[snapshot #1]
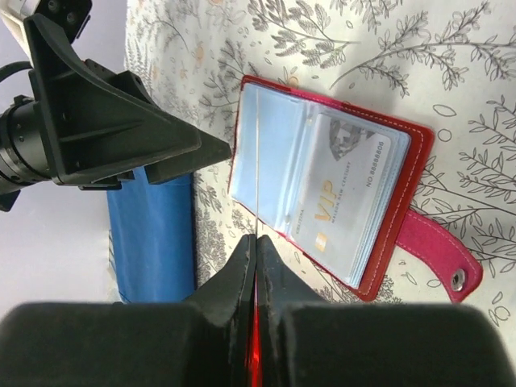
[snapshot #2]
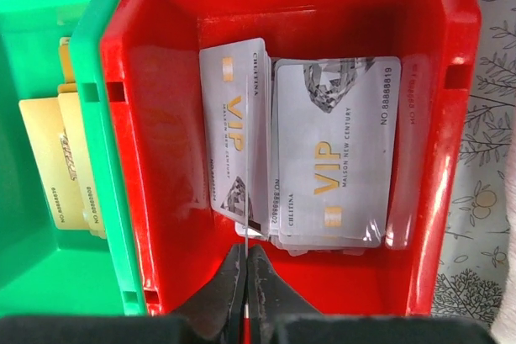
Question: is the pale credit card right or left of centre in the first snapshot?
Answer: right

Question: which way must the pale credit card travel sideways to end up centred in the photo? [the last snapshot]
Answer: left

